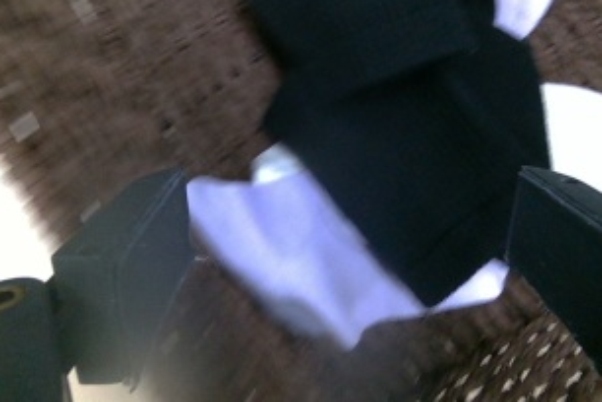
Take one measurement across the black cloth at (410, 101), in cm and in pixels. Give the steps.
Actual span ≈ 12.2 cm
Edges: (267, 129), (538, 78)
Apparent span = √((538 - 267)² + (129 - 78)²) = 276 px
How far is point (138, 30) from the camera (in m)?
0.203
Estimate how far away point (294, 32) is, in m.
0.177
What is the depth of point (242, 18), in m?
0.203
